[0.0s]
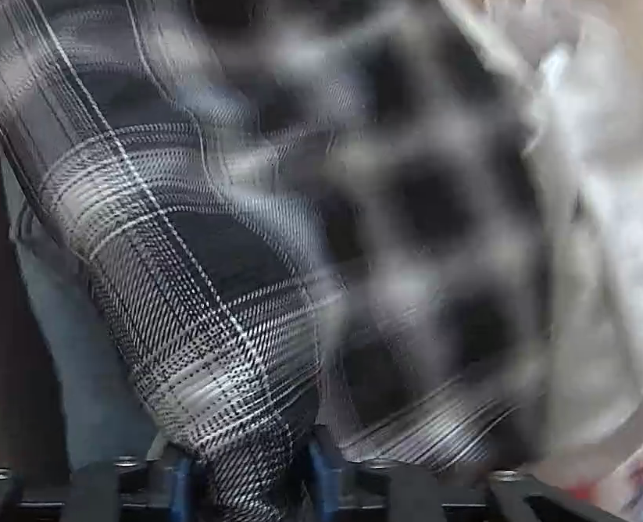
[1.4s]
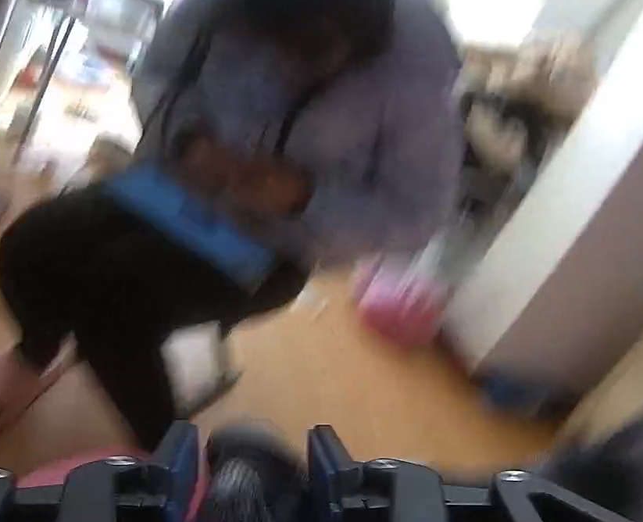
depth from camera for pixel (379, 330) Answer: Roughly 162.1 centimeters.
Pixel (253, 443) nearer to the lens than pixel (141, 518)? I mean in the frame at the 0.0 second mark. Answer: no
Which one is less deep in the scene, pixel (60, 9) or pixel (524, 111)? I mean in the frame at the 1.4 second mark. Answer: Pixel (60, 9), by the look of it.
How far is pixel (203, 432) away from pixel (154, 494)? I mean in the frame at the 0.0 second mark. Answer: Looks like 2.2 centimeters.
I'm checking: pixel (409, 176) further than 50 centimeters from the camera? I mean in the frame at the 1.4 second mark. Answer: yes
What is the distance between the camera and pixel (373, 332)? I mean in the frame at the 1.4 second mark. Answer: It's 165.1 centimeters away.
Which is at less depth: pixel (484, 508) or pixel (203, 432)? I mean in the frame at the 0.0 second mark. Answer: It's pixel (484, 508).
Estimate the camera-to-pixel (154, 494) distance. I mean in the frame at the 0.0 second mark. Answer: It's roughly 9.1 centimeters from the lens.
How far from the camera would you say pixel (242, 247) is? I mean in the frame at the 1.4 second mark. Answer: 66.5 centimeters.
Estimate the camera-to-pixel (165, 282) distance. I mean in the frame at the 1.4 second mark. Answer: It's about 59.5 centimeters away.
